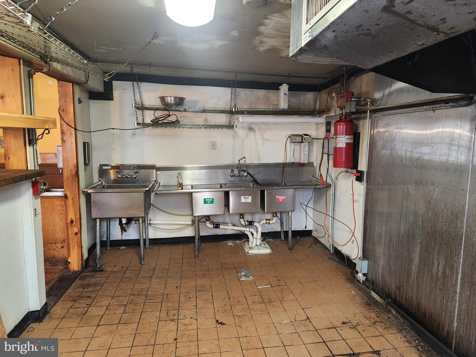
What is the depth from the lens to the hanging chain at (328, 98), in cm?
425.5
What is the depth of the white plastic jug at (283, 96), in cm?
444.9
